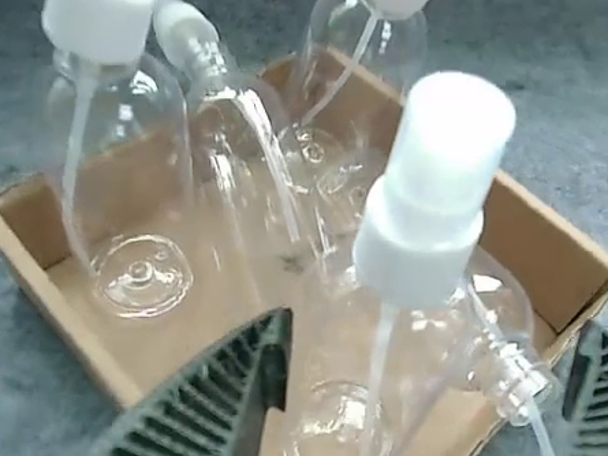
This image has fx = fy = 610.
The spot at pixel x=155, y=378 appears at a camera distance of 8.5 inches.
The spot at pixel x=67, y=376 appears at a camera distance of 8.4 inches.
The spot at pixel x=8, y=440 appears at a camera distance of 7.9 inches.
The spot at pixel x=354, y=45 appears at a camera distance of 8.0 inches.
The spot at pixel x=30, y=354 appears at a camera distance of 8.6 inches.
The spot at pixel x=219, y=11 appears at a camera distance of 13.5 inches.
